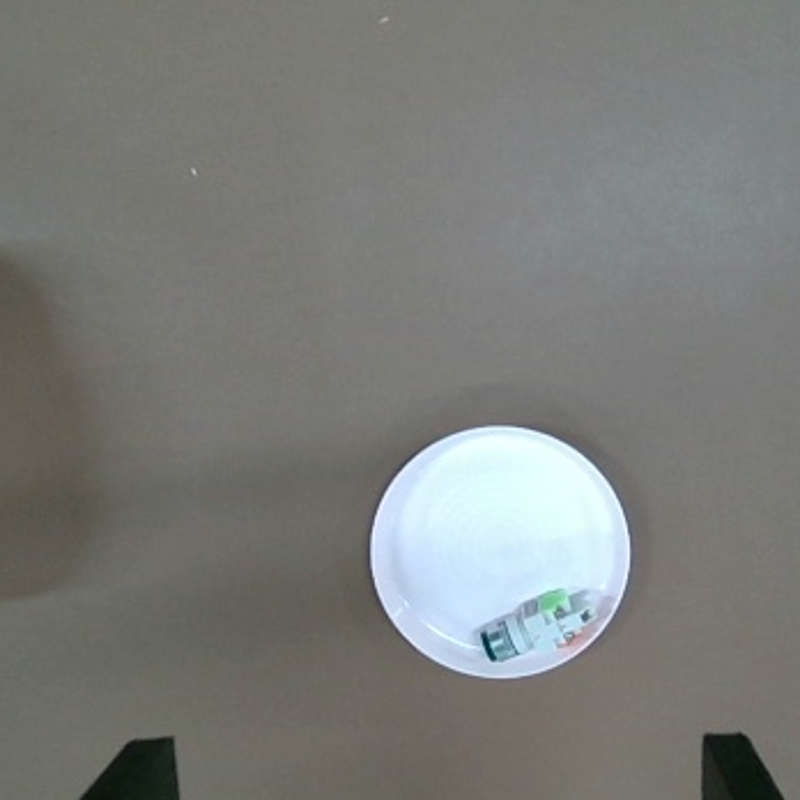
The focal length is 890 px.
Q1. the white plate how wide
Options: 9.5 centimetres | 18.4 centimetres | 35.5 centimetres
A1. 18.4 centimetres

